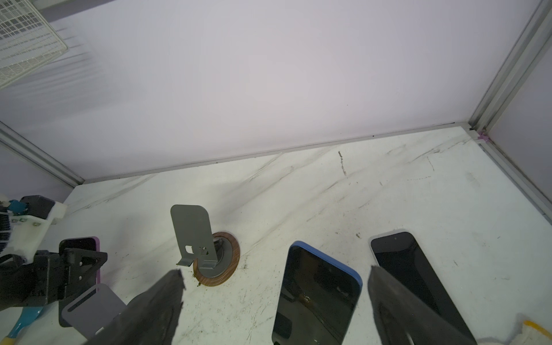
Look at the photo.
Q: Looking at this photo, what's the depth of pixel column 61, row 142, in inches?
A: 21.8
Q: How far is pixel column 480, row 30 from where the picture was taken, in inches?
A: 13.5
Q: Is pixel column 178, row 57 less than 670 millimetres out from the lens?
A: yes
